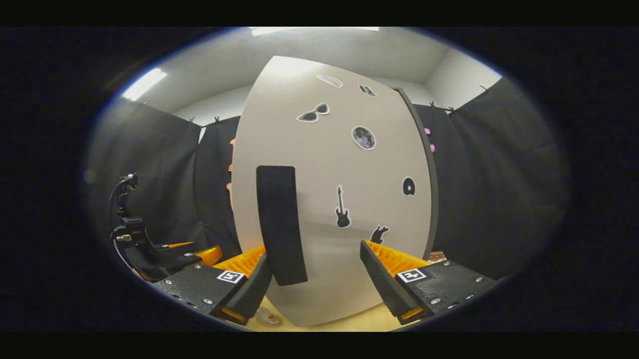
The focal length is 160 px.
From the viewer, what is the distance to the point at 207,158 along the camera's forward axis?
0.869m

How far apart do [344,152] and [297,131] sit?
0.172 feet

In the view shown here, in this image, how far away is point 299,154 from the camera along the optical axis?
0.468 feet

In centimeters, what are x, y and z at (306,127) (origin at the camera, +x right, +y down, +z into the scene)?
(-1.4, -6.2, 14.8)

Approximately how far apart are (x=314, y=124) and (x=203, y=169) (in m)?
1.044

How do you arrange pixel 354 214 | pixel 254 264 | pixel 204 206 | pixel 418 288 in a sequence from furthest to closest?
pixel 204 206 → pixel 354 214 → pixel 254 264 → pixel 418 288

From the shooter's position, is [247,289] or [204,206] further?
[204,206]

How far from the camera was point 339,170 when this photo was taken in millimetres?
154

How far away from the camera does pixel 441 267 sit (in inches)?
2.50

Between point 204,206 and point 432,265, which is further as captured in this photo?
point 204,206

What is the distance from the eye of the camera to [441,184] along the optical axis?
30.58 inches

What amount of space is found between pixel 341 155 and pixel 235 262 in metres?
0.144

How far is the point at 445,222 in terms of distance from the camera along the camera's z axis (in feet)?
2.424

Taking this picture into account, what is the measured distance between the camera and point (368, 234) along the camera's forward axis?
0.518ft

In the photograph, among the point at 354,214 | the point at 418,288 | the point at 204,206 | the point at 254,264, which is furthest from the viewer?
the point at 204,206

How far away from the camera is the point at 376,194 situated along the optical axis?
6.53 inches

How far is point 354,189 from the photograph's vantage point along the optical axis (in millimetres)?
158

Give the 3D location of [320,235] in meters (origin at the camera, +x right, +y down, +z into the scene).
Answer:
(0.000, 0.055, 0.142)

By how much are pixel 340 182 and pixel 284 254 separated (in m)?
0.090

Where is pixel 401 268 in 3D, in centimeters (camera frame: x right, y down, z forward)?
(5.5, 6.6, 8.4)

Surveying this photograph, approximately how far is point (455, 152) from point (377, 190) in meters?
1.058

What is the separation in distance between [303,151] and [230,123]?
109.2cm

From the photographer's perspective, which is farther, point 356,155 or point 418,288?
point 356,155
